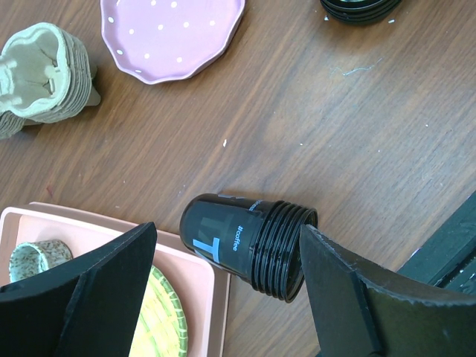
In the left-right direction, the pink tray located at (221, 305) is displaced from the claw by 16 mm left.
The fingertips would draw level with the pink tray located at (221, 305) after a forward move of 32 mm.
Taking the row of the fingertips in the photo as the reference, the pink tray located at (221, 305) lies below it.
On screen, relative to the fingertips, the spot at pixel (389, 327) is lower.
